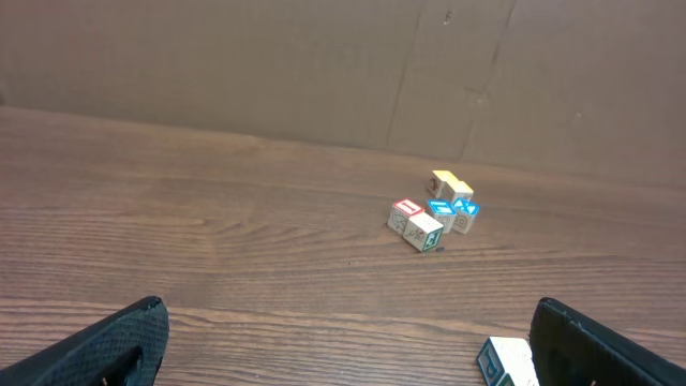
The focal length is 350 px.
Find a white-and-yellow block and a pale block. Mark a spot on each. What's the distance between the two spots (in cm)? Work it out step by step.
White-and-yellow block: at (504, 359), depth ≈ 25.5 cm
Pale block: at (422, 234), depth ≈ 38.7 cm
Offset across the image ≈ 8.3 cm
Depth offset = 38.7 − 25.5 = 13.2 cm
Distance = √(offset across the image² + depth offset²) = √(8.3² + 13.2²) = 15.6 cm
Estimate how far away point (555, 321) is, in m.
0.079
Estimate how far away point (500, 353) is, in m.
0.259
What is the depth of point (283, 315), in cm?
29.2
